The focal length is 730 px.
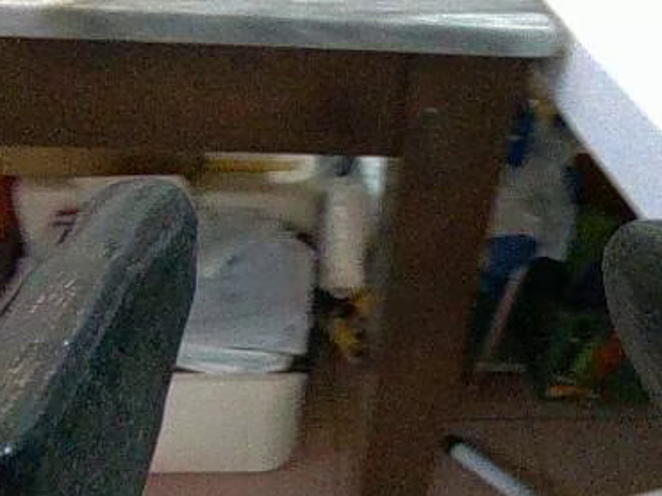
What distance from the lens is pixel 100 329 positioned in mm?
69

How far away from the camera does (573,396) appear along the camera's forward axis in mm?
1040

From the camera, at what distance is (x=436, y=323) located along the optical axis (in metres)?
0.514

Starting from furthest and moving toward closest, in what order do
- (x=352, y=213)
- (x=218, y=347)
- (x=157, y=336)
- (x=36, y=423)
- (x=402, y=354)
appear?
(x=352, y=213) → (x=218, y=347) → (x=402, y=354) → (x=157, y=336) → (x=36, y=423)

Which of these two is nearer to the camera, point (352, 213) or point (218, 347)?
point (218, 347)

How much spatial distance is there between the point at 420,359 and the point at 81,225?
0.467m

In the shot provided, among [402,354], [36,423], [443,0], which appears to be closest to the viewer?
[36,423]

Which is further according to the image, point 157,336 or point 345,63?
point 345,63

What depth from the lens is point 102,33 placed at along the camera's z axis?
0.344 metres

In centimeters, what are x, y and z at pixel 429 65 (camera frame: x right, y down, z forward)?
(5.2, -9.6, 37.3)

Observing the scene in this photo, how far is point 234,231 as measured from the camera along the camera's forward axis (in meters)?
0.940

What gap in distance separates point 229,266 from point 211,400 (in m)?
0.159

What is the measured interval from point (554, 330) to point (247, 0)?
718mm

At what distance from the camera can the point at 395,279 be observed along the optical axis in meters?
0.486

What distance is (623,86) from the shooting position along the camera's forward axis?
30.5 centimetres

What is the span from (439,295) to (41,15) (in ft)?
0.975

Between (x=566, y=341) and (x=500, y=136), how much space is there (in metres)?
0.611

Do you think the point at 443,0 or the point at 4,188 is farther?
the point at 4,188

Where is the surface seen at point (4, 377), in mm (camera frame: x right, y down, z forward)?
(-27, 11, 63)

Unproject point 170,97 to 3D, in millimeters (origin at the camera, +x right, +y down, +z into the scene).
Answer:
(-86, -82, 391)

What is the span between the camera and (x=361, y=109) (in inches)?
15.93

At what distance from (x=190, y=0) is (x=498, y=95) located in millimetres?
168

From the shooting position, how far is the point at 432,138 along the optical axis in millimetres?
411
